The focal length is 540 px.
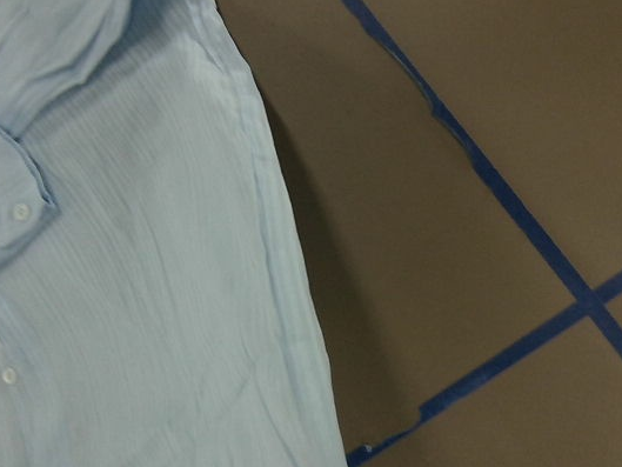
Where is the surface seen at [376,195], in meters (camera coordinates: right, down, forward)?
(0.041, -0.024, 0.342)

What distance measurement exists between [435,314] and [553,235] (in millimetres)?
83

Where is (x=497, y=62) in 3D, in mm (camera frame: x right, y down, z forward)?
(111, -101, 325)

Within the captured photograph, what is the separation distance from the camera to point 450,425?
13.05 inches

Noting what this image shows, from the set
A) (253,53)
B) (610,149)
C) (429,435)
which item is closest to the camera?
(610,149)

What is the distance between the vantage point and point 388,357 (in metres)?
0.340

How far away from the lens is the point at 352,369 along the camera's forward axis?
13.58 inches

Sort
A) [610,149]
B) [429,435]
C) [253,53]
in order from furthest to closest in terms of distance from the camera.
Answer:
[253,53] → [429,435] → [610,149]

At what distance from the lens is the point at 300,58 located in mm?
353

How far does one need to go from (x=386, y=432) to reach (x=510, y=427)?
0.075 m

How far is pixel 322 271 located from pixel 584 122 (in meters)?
0.177

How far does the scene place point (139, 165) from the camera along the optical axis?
1.231 ft

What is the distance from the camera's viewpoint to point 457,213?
0.331 m

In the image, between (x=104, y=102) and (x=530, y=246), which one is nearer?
(x=530, y=246)

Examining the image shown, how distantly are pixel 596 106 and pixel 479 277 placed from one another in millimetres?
118

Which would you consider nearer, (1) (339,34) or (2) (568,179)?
(2) (568,179)

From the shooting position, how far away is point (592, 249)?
31.3 centimetres

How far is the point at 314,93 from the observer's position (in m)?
0.351

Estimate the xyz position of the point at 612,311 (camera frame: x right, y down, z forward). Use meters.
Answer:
(0.172, 0.044, 0.310)

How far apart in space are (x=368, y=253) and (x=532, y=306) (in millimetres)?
101

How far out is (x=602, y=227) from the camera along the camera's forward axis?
31.2 cm

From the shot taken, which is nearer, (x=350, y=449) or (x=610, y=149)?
(x=610, y=149)

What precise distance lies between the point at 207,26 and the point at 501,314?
0.860ft
